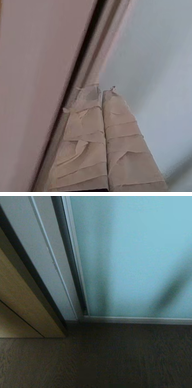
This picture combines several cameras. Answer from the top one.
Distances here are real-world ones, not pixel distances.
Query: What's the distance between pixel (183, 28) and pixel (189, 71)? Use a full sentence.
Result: The direct distance between pixel (183, 28) and pixel (189, 71) works out to 11.3 cm.
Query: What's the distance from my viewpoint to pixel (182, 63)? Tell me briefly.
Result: The camera is separated from pixel (182, 63) by 50.5 cm.
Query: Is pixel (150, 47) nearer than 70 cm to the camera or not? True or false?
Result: true
